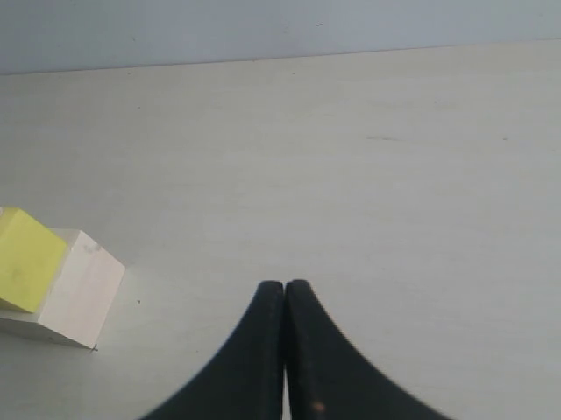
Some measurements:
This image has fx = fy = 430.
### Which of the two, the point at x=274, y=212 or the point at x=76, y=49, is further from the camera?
point at x=76, y=49

